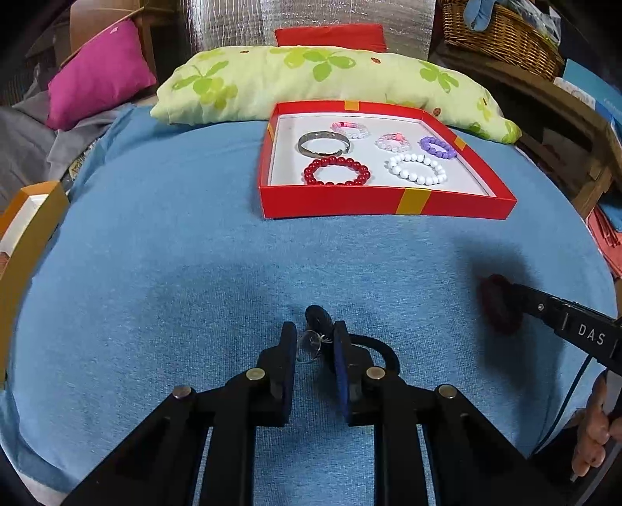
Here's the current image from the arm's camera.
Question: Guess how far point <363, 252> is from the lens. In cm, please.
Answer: 17.2 centimeters.

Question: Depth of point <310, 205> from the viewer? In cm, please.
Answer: 18.3 centimeters.

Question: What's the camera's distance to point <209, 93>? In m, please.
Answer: 0.288 meters.

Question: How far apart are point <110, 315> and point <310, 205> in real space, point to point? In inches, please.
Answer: 7.4 inches.

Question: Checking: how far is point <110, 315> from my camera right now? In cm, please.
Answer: 13.9 centimeters.

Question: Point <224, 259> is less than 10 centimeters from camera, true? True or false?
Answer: False.

